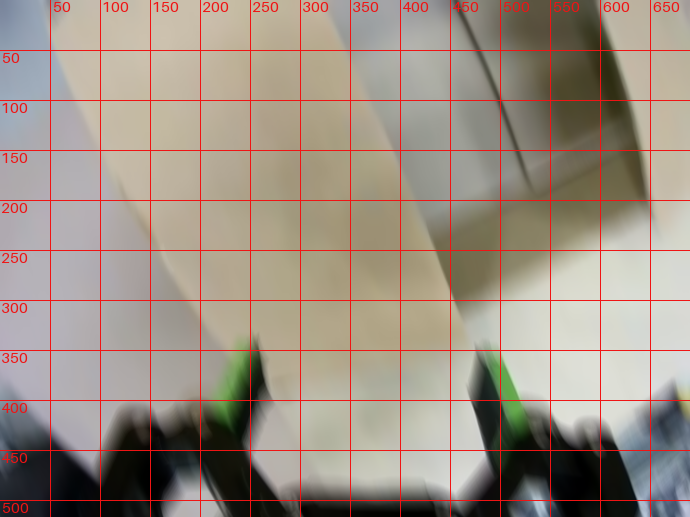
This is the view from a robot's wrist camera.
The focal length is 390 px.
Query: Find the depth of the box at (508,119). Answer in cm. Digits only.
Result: 26.3
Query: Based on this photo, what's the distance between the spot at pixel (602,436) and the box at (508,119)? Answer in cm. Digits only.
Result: 24.3
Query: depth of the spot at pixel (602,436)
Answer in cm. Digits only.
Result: 8.6
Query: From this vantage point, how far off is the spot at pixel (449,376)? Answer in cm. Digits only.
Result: 20.8
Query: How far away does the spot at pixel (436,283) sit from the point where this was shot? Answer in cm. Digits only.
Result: 16.2
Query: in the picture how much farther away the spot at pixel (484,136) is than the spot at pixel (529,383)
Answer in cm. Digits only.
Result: 5.5
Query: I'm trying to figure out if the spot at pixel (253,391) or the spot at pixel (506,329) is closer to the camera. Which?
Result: spot at pixel (253,391)
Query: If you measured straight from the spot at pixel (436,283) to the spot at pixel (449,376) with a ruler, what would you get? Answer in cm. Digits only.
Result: 7.4
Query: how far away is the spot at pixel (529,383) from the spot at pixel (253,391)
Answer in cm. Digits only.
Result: 17.2
